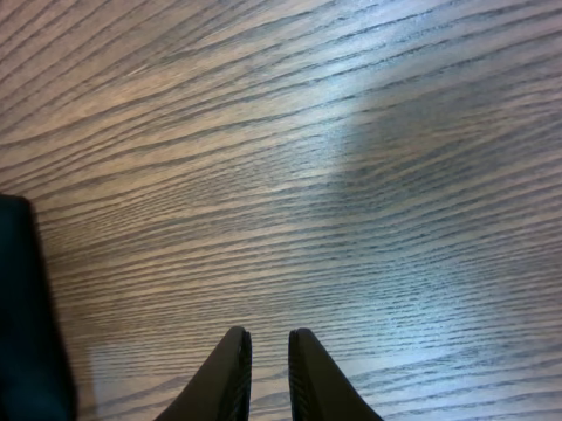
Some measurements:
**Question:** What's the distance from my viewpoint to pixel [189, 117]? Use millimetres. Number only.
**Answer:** 174

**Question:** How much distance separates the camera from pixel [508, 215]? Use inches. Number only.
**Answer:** 5.9

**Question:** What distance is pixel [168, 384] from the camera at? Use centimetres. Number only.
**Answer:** 22.7

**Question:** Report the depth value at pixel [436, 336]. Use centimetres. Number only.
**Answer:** 17.2

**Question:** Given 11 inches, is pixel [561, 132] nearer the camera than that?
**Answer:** yep

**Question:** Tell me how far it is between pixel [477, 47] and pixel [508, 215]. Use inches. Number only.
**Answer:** 2.5

